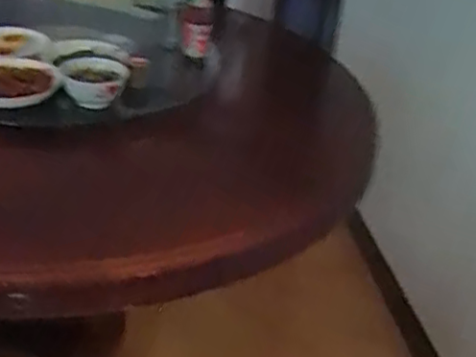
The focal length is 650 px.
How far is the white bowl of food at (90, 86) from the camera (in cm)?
121.7
